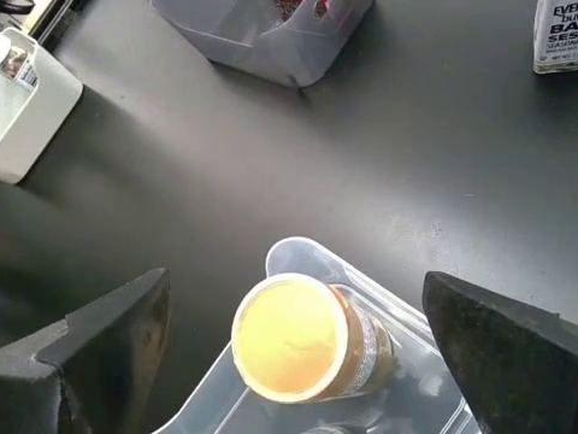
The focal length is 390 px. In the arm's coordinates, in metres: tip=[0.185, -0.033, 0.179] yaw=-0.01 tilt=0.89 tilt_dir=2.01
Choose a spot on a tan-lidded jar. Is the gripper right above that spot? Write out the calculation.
Tan-lidded jar: at (310, 342)
Where the gripper would land: (408, 349)
Gap right in the picture ≈ -0.022 m
Gap up in the picture ≈ -0.006 m
Picture right, in the arm's axes = (cos(yaw), sin(yaw)) = (cos(-0.01), sin(-0.01)) = (1.000, -0.010)
Picture up, in the arm's axes = (-sin(yaw), cos(yaw)) = (0.010, 1.000)
Move = gap right × picture right + gap up × picture up = -0.022 × (1.000, -0.010) + (-0.006) × (0.010, 1.000) = (-0.022, -0.006) m
Target = tip + move = (0.185, -0.033) + (-0.022, -0.006) = (0.163, -0.039) m
Distance to move = √((-0.022)² + (-0.006)²) = 0.023 m
Lined up (within 0.02 m)? 0.023 ≥ 0.02, so no
